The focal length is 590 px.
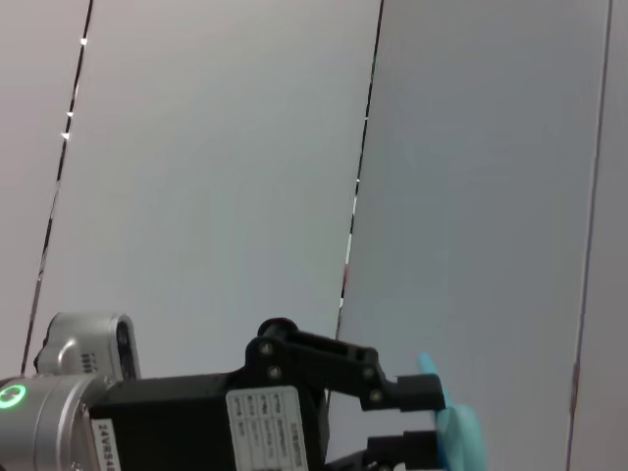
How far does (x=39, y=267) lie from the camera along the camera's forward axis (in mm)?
691

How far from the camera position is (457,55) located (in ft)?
2.46

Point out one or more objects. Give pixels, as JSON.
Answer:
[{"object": "scissors", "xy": [453, 433]}]

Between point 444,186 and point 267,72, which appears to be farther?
point 267,72

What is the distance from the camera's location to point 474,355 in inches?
25.14

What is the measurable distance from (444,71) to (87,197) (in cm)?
47.0

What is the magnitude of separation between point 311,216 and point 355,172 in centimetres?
10.3

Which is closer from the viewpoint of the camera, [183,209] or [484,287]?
[484,287]

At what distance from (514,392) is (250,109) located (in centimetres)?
48.8

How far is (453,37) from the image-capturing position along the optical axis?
76.6 cm

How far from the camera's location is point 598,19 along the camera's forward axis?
1.898 ft

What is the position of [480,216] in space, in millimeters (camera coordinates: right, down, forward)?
(179, -23, 666)

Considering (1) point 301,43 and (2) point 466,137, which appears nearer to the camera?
(2) point 466,137

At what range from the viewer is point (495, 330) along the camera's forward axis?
0.62 metres

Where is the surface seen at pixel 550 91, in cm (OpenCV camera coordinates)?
(23.5, -14.8, 61.1)

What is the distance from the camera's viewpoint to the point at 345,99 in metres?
0.89

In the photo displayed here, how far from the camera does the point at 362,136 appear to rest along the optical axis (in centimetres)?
90.5

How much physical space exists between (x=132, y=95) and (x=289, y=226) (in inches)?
10.43
